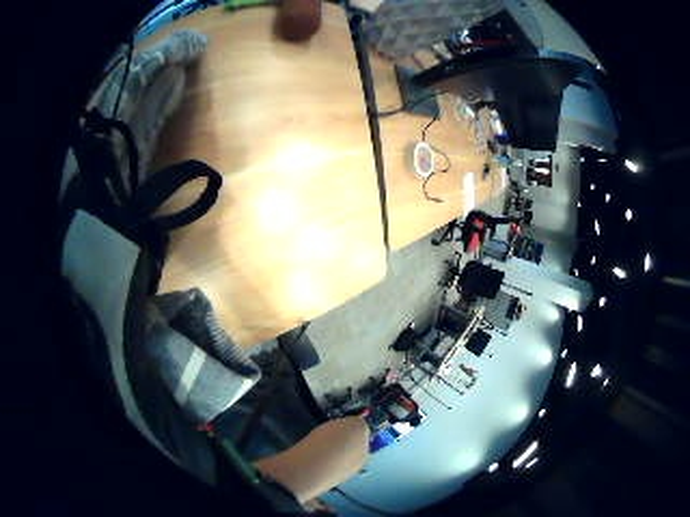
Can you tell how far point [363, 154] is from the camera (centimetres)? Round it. Approx. 27 cm.
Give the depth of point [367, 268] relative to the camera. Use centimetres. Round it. Approx. 36 cm.
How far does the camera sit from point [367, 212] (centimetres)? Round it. Approx. 32 cm.
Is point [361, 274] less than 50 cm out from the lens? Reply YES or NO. YES.
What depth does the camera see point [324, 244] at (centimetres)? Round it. Approx. 29 cm.
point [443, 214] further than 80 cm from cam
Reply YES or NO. NO.
